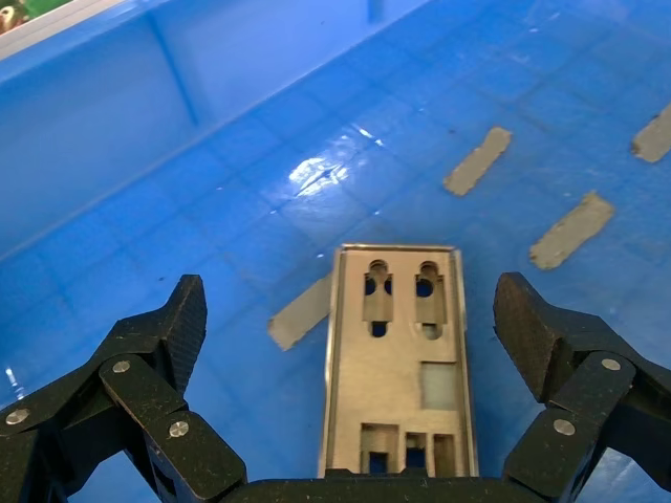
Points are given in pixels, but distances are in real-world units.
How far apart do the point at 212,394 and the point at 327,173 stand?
11.4 centimetres

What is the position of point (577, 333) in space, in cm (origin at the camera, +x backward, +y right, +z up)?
(-11.7, 6.1, -2.1)

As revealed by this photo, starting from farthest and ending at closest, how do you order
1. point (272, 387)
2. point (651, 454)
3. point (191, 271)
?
point (191, 271)
point (272, 387)
point (651, 454)

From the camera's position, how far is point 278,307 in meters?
0.186

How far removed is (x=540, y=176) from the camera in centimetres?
21.1

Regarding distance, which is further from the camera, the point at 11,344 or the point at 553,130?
the point at 553,130

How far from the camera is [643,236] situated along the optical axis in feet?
0.626

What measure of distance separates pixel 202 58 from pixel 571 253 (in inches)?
7.27

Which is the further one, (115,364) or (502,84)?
(502,84)

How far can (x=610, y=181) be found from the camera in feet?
0.677

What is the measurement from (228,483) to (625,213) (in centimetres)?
19.5

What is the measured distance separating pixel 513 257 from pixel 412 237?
0.042 m

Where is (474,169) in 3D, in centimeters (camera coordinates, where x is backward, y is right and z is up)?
(-21.6, 6.5, 3.9)

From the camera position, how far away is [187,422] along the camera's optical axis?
84 millimetres

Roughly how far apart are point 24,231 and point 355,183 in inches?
6.13

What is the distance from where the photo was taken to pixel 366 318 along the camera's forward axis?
172 mm

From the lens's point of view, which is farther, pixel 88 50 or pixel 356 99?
pixel 356 99

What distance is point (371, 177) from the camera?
219 mm

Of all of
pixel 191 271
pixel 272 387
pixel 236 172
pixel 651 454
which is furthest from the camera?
pixel 236 172

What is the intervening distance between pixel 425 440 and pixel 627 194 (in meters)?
0.141

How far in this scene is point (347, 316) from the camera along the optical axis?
17.0 centimetres

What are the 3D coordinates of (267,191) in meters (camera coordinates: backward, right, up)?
(-0.219, -0.033, 0.029)

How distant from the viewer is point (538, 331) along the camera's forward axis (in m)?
0.124
